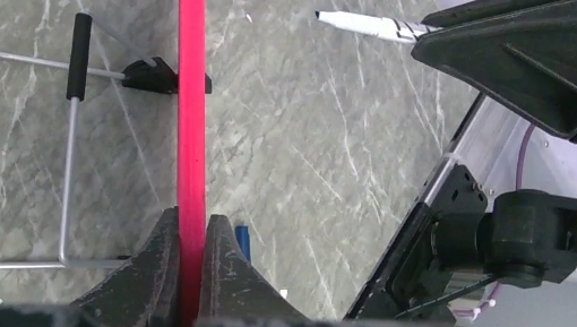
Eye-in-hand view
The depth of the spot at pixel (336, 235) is 506 millimetres.
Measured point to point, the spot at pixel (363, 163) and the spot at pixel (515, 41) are 322 millimetres apart.
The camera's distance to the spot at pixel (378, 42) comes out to 582 millimetres.
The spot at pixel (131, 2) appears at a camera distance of 400 millimetres.
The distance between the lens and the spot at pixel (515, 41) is 225 millimetres.
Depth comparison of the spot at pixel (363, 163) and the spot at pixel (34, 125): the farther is the spot at pixel (363, 163).
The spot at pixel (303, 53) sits 510 millimetres from the camera.
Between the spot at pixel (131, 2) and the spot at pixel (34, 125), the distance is 135 millimetres.
